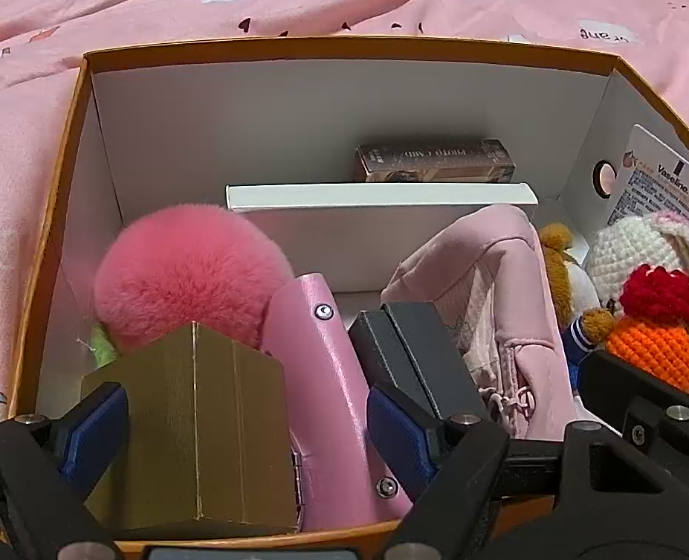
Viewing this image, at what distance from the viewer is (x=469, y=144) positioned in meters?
0.306

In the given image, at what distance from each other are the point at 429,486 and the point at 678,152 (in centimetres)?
26.1

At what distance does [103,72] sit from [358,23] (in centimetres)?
37.3

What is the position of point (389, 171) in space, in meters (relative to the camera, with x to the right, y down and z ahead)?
(0.024, -0.056, 0.283)

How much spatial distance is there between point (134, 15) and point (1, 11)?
18.6cm

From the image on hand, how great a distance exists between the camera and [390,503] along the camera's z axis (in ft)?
0.516

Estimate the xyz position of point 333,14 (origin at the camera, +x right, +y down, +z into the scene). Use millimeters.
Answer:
(-4, -265, 513)

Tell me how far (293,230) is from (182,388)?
0.126 meters

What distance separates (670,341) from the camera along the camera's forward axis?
7.05 inches

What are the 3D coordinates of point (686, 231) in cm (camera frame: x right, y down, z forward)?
(15.4, -2.0, 21.3)

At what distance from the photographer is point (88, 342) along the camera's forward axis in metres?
0.190

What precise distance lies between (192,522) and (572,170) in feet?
1.057

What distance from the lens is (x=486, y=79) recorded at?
0.284 m

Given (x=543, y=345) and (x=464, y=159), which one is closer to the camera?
(x=543, y=345)

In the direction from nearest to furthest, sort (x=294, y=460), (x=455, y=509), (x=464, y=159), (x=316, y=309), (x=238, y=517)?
(x=455, y=509) → (x=238, y=517) → (x=294, y=460) → (x=316, y=309) → (x=464, y=159)

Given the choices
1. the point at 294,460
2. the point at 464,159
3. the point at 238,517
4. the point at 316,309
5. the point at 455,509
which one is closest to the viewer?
the point at 455,509

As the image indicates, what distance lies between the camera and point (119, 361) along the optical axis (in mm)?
165

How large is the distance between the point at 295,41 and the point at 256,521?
20.9cm

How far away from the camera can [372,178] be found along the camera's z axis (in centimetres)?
28.4

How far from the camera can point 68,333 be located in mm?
167

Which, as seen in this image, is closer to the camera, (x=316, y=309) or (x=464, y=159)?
(x=316, y=309)

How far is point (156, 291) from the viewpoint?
7.72 inches

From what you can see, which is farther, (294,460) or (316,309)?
(316,309)
